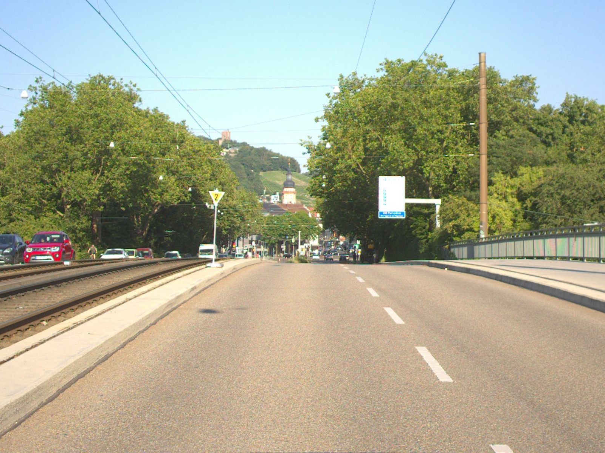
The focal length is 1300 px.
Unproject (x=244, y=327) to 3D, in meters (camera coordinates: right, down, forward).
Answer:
(-0.72, 1.25, 16.24)

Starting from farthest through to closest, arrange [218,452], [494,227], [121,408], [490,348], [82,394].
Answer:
[494,227] > [490,348] > [82,394] > [121,408] > [218,452]

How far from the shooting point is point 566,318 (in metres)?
18.2

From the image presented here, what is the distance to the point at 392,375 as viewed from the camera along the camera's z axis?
11.7m

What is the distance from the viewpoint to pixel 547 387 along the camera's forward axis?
11028 millimetres

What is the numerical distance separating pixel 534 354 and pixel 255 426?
5.30 meters

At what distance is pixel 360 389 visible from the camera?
36.0 ft

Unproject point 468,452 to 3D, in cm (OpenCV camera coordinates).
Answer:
(104, 140, 806)

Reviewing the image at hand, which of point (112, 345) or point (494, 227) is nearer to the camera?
point (112, 345)

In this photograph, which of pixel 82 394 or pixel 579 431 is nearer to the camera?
pixel 579 431

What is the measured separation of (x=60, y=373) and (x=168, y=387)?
947mm

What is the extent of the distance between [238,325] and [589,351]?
4.62m

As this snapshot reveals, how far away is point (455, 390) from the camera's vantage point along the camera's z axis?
10847mm

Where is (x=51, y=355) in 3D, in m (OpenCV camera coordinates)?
(-2.25, 1.15, 11.66)

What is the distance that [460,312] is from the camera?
19.1 metres

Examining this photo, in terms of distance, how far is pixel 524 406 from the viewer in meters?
10.1

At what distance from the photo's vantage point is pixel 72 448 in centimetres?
821

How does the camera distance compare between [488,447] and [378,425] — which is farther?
[378,425]

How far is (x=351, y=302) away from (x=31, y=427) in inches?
485

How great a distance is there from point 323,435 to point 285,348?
525cm

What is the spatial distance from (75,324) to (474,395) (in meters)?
5.80

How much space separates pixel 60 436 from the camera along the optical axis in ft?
28.2

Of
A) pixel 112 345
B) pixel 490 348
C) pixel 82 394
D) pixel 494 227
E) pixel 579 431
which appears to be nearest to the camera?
pixel 579 431
